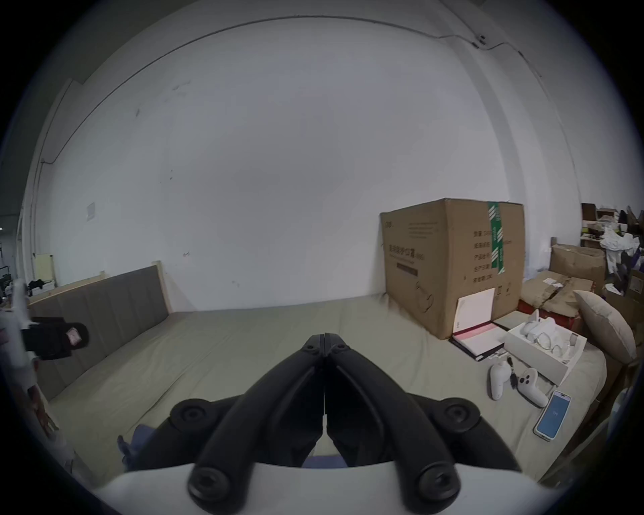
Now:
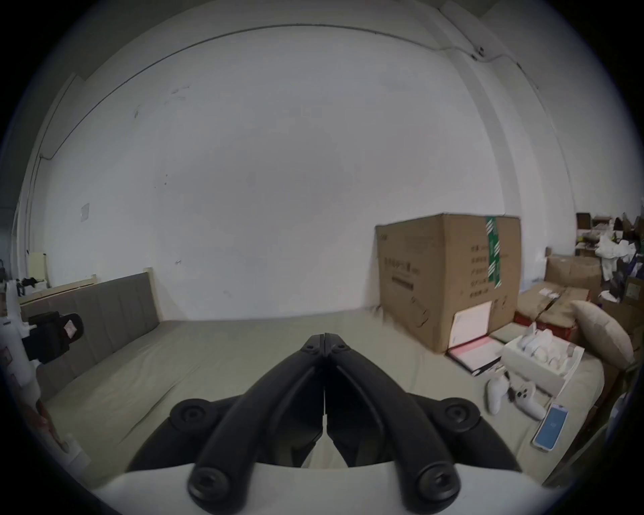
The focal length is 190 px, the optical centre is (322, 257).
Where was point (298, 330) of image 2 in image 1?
[304, 317]
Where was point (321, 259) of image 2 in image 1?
[326, 246]
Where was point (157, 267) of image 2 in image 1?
[165, 260]
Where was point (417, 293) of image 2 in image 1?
[421, 279]
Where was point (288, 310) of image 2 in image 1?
[294, 298]
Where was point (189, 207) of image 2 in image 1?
[195, 200]
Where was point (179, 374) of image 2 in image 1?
[188, 362]
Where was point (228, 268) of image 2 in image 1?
[235, 258]
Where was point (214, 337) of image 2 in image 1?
[222, 326]
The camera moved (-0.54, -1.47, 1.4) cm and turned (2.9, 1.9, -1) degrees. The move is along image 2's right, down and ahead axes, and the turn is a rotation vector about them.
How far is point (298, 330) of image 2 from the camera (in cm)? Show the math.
In image 1: (304, 317)
Lens distortion: small
Without the rotation = (304, 317) rotated by (-2.9, -1.9, 1) degrees = (296, 328)
Disparity in x = 296 − 298 = -2 px, too small to triangulate
Estimated depth ≈ 88.5 cm
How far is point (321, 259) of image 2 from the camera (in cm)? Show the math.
In image 1: (326, 246)
Lens distortion: small
Without the rotation = (326, 246) rotated by (-2.9, -1.9, 1) degrees = (320, 256)
Disparity in y = 256 − 259 = -3 px, too small to triangulate
Estimated depth ≈ 109.0 cm
